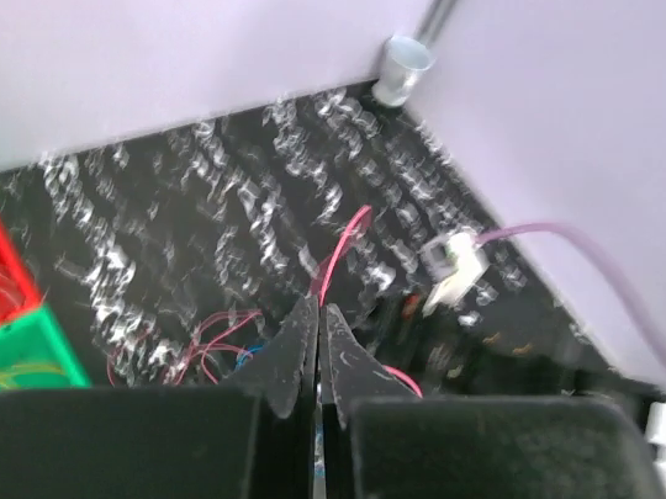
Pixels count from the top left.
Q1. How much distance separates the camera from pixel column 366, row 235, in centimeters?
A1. Approx. 73cm

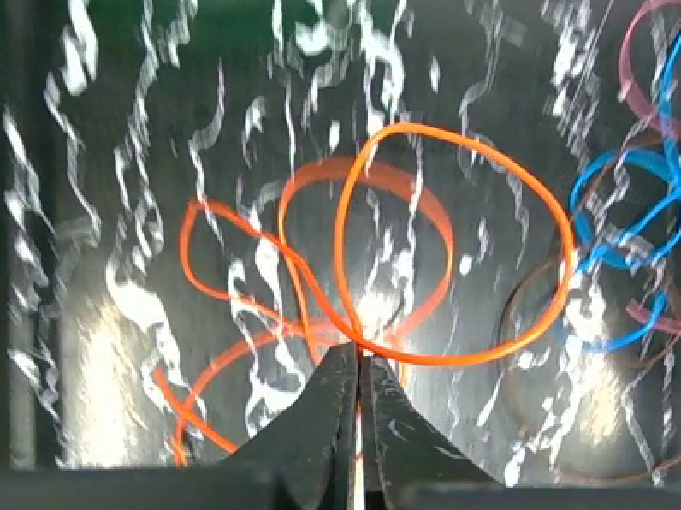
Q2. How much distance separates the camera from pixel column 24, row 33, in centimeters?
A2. Approx. 31cm

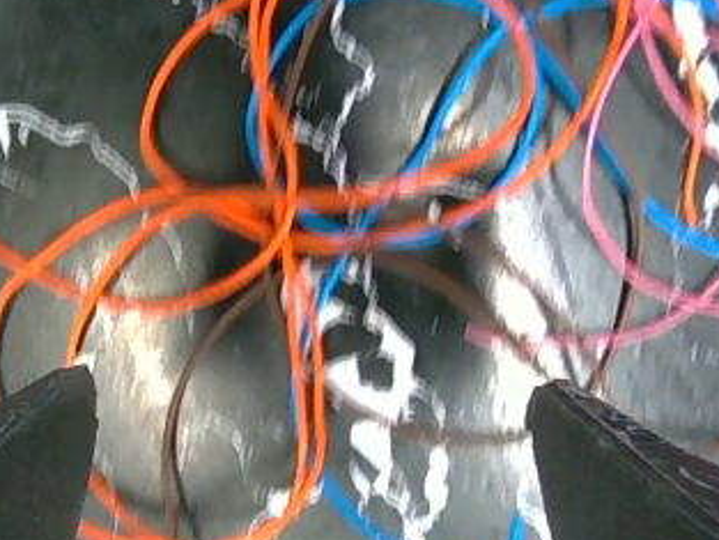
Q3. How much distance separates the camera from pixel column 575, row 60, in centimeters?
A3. Approx. 20cm

